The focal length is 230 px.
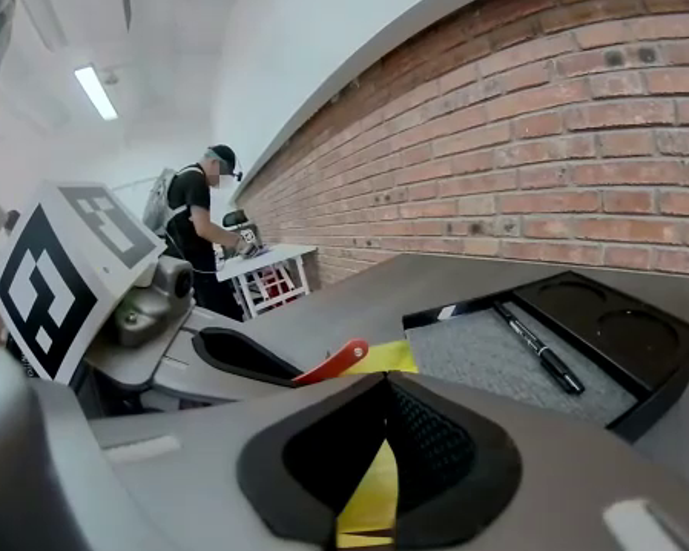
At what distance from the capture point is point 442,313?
25.4 centimetres

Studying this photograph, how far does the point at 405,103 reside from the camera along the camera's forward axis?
1.901ft

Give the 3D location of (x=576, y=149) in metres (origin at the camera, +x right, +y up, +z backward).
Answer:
(0.449, 0.251, -0.276)

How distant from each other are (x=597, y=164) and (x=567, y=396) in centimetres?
47.0

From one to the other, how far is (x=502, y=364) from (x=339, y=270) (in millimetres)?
1142

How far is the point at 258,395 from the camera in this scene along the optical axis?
114mm

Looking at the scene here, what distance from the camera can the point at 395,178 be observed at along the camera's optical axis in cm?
72.9

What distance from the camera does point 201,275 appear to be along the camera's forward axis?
1315mm

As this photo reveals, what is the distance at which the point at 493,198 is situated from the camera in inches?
18.67

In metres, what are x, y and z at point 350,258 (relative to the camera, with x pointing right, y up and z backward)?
(0.029, 0.083, -1.144)

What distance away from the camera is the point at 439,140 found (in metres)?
0.54

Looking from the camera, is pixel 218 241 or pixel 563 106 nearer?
pixel 563 106

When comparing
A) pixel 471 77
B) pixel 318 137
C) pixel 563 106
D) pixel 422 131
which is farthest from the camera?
pixel 318 137

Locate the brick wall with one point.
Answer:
(642,105)

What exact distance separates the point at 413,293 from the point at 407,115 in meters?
0.54

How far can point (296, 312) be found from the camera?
557 mm

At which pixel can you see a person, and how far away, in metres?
(203, 220), 1.200 metres

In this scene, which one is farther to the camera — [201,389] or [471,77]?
[471,77]

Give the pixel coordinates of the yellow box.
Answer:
(381, 501)

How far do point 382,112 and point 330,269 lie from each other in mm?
896
